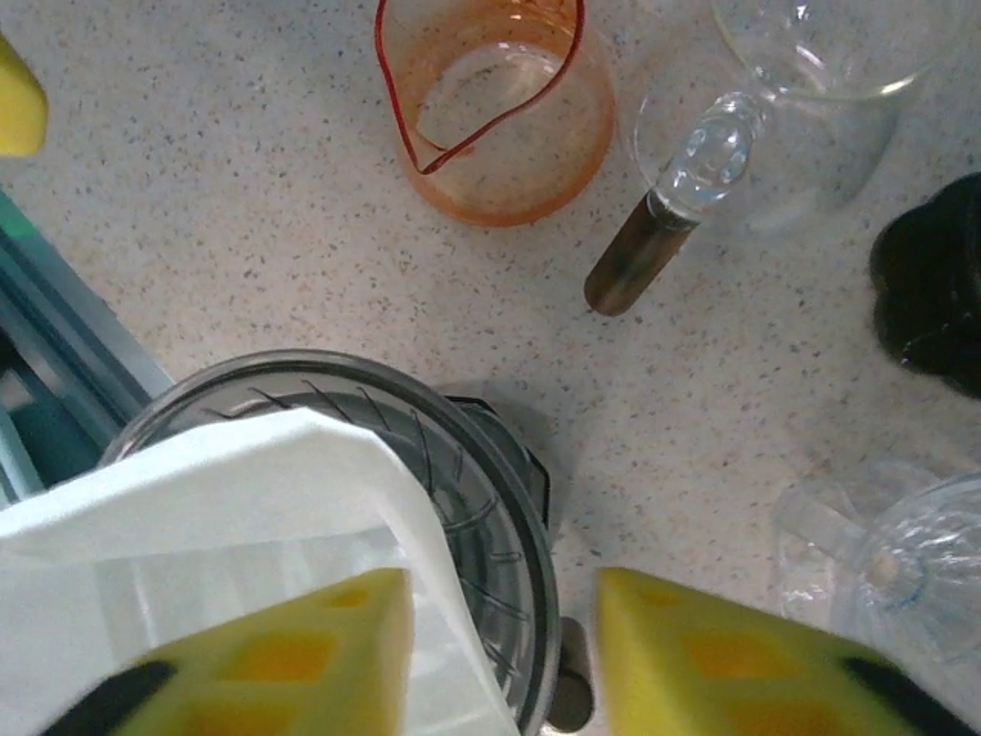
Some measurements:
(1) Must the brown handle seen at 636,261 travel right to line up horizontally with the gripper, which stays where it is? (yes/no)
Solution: No
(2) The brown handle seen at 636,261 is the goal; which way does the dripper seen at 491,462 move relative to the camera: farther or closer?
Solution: farther
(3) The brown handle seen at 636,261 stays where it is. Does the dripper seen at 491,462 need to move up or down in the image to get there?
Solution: up
